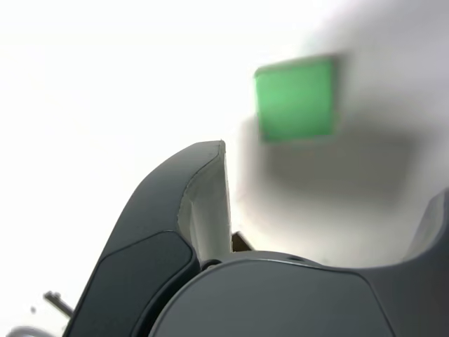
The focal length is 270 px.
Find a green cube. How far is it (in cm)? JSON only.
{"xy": [295, 100], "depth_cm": 15.8}
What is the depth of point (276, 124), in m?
0.167
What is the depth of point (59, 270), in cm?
32.3
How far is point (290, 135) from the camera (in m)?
0.169
